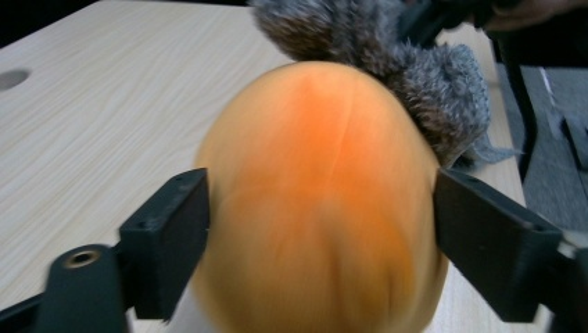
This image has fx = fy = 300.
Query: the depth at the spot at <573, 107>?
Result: 49.2 inches from the camera.
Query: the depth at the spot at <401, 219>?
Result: 3.3 inches from the camera.
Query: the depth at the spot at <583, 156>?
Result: 42.1 inches from the camera.
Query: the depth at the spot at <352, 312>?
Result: 3.2 inches from the camera.
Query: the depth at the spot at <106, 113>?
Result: 11.3 inches from the camera.
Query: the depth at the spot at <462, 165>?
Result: 8.6 inches from the camera.
